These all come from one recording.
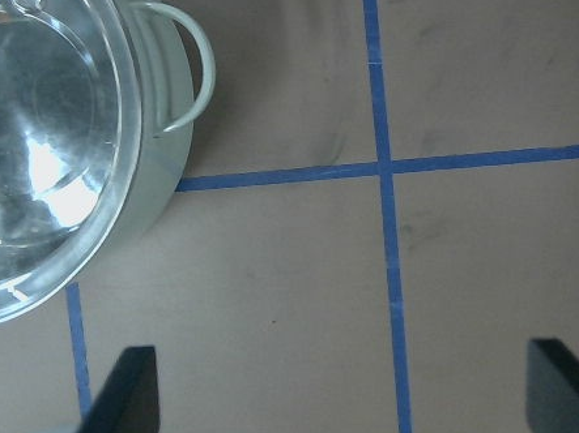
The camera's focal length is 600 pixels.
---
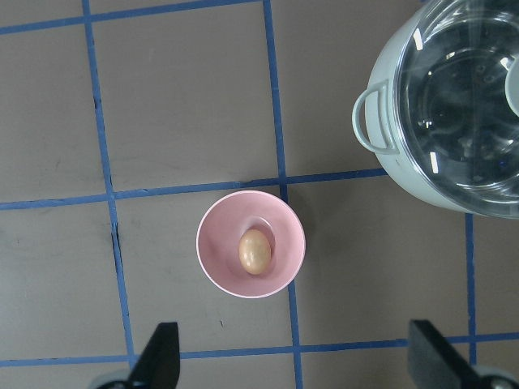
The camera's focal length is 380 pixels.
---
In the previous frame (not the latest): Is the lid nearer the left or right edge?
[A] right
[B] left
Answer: B
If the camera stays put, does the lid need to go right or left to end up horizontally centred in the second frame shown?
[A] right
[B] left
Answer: B
